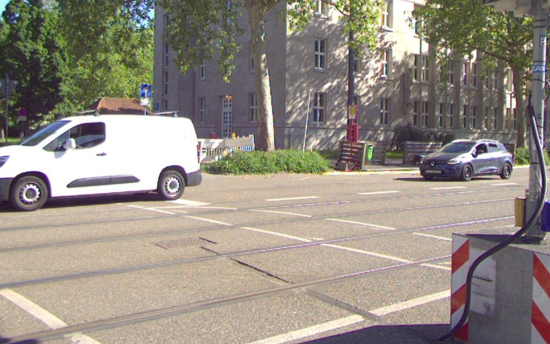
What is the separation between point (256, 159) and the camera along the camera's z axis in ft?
64.8

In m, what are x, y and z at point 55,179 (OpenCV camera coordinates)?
(-4.18, 0.14, 9.64)

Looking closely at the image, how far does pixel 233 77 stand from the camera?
123 ft

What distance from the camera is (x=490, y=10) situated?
360 cm

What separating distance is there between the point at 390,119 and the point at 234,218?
105ft

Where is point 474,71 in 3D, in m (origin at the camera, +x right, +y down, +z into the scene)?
(17.51, -8.55, 46.30)

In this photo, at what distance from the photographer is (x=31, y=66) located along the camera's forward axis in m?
47.2

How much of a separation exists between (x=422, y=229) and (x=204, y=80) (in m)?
34.2

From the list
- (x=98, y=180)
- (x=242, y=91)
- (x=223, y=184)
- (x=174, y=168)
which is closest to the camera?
(x=98, y=180)

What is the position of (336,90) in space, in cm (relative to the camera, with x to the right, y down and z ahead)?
(423, -540, 3572)

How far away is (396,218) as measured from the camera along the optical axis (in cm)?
942

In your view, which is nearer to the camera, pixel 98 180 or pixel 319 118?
pixel 98 180

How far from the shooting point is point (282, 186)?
14413 millimetres

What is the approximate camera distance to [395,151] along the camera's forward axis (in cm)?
3234

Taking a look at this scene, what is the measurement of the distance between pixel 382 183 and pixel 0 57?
4211 cm

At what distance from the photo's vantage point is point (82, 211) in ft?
29.8

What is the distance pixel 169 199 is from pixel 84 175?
6.14 feet

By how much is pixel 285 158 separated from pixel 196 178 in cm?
911

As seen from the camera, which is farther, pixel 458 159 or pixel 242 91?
pixel 242 91

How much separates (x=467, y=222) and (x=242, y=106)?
28598 mm

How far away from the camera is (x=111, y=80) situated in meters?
70.3

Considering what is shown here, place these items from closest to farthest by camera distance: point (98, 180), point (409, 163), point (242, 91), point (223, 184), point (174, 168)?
point (98, 180), point (174, 168), point (223, 184), point (409, 163), point (242, 91)

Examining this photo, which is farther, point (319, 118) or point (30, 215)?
point (319, 118)
